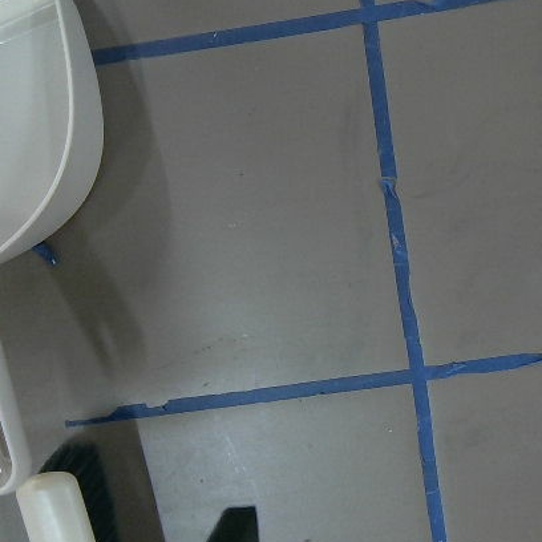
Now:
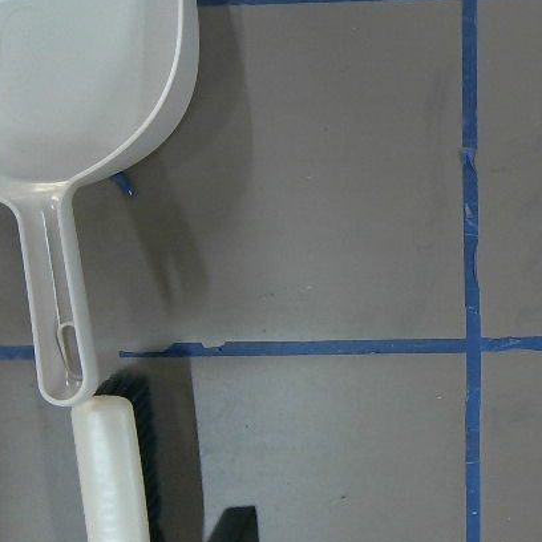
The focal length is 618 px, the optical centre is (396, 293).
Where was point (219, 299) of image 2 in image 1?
[157, 358]
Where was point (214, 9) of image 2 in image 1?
[114, 67]
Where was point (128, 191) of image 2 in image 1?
[51, 261]
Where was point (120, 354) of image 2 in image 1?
[66, 423]
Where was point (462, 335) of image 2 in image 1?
[406, 366]
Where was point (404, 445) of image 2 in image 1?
[361, 483]
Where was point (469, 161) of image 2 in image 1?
[390, 190]
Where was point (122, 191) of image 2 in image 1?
[46, 262]
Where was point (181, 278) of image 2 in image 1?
[116, 341]
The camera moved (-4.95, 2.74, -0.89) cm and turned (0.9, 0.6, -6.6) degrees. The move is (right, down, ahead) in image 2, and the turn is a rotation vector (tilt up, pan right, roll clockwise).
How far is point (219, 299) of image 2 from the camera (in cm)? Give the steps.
Same point in image 1: (157, 358)
Lens distortion: small
With the camera's turn undone = (157, 358) rotated by (-0.9, -0.6, 6.6) degrees = (143, 340)
Shift in x = 143 - 219 = -76 px
Pixels from centre = 143 - 396 = -253 px
Depth = (focal length * move right - pixels from centre * move ahead) / shift = (618 * (-4.95) - (-253) * (-0.89)) / (-76) = (-3059.1 - 225.17) / (-76) = -3284.27 / (-76) = 43.2 cm
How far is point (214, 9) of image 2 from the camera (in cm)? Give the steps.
Same point in image 1: (114, 67)
Lens distortion: small
With the camera's turn undone = (114, 67) rotated by (-0.9, -0.6, 6.6) degrees = (135, 46)
Shift in x = 135 - 214 = -79 px
Pixels from centre = 135 - 396 = -261 px
Depth = (focal length * move right - pixels from centre * move ahead) / shift = (618 * (-4.95) - (-261) * (-0.89)) / (-79) = (-3059.1 - 232.29) / (-79) = -3291.39 / (-79) = 41.7 cm
